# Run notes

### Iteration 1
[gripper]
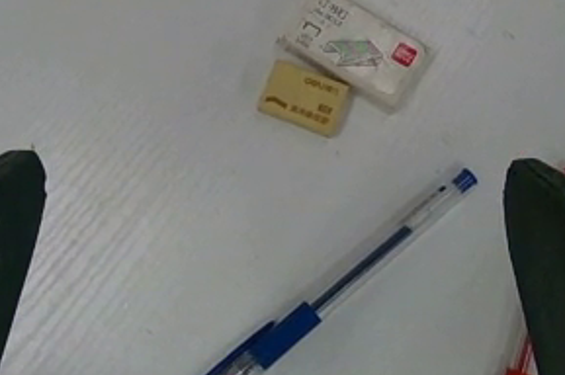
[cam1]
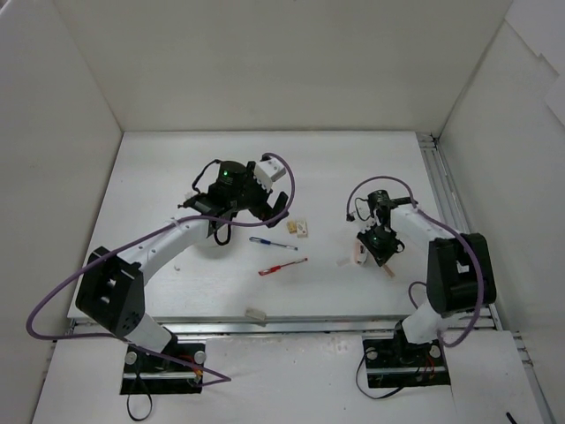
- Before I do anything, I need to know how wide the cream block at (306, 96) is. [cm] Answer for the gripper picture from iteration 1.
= 2.3
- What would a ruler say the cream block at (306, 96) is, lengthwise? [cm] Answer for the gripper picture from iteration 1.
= 3.4

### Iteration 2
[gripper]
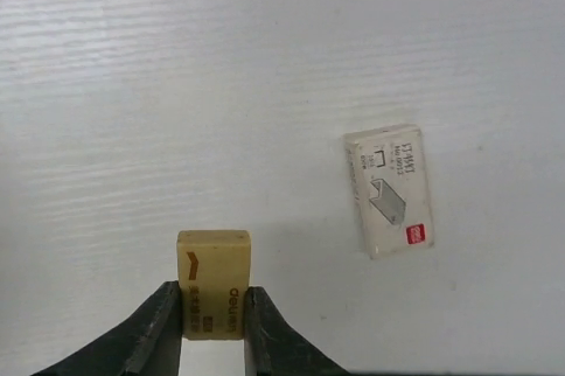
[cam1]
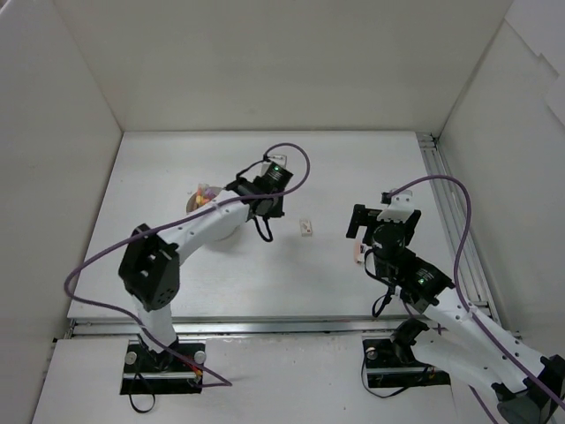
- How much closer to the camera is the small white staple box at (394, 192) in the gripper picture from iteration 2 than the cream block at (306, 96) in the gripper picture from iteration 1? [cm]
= 10.7
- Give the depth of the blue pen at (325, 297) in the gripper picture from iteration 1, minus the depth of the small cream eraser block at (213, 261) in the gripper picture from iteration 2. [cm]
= 16.4
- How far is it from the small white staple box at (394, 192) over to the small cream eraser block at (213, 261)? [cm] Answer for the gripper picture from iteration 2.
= 10.5
